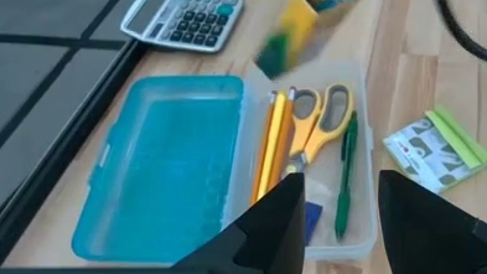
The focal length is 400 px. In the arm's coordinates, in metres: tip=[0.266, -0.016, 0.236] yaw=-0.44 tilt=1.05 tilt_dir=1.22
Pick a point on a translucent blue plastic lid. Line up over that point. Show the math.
Translucent blue plastic lid: pixel (159, 177)
Where the gripper would land: below the picture
Gap right in the picture: about -0.207 m
Gap up in the picture: about 0.178 m
Picture right, in the arm's axes = (cos(yaw), sin(yaw)) = (cos(-0.44), sin(-0.44)) = (0.905, -0.426)
Picture up, in the arm's axes = (-sin(yaw), cos(yaw)) = (0.426, 0.905)
Move = gap right * picture right + gap up * picture up = -0.207 * (0.905, -0.426) + 0.178 * (0.426, 0.905) = (-0.112, 0.249) m
Target = tip + move = (0.266, -0.016) + (-0.112, 0.249) = (0.154, 0.233) m
Length of the move = sqrt((-0.112)^2 + 0.249^2) = 0.273 m
Lined up to begin with (within 0.02 m)? 0.273 >= 0.02, so no
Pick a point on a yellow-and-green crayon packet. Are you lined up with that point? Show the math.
Yellow-and-green crayon packet: pixel (319, 4)
Where the gripper would land: below the picture
Gap right in the picture: about -0.010 m
Gap up in the picture: about 0.216 m
Picture right, in the arm's axes = (cos(yaw), sin(yaw)) = (cos(-0.44), sin(-0.44)) = (0.905, -0.426)
Picture up, in the arm's axes = (-sin(yaw), cos(yaw)) = (0.426, 0.905)
Move = gap right * picture right + gap up * picture up = -0.010 * (0.905, -0.426) + 0.216 * (0.426, 0.905) = (0.083, 0.200) m
Target = tip + move = (0.266, -0.016) + (0.083, 0.200) = (0.349, 0.184) m
Length of the move = sqrt(0.083^2 + 0.200^2) = 0.217 m
Lined up (within 0.02 m)? 0.217 >= 0.02, so no
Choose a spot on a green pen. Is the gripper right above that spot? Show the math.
Green pen: pixel (350, 138)
Where the gripper would land: below the picture
Gap right in the picture: about 0.003 m
Gap up in the picture: about 0.194 m
Picture right, in the arm's axes = (cos(yaw), sin(yaw)) = (cos(-0.44), sin(-0.44)) = (0.905, -0.426)
Picture up, in the arm's axes = (-sin(yaw), cos(yaw)) = (0.426, 0.905)
Move = gap right * picture right + gap up * picture up = 0.003 * (0.905, -0.426) + 0.194 * (0.426, 0.905) = (0.085, 0.174) m
Target = tip + move = (0.266, -0.016) + (0.085, 0.174) = (0.351, 0.158) m
Length of the move = sqrt(0.085^2 + 0.174^2) = 0.194 m
Lined up (within 0.02 m)? 0.194 >= 0.02, so no
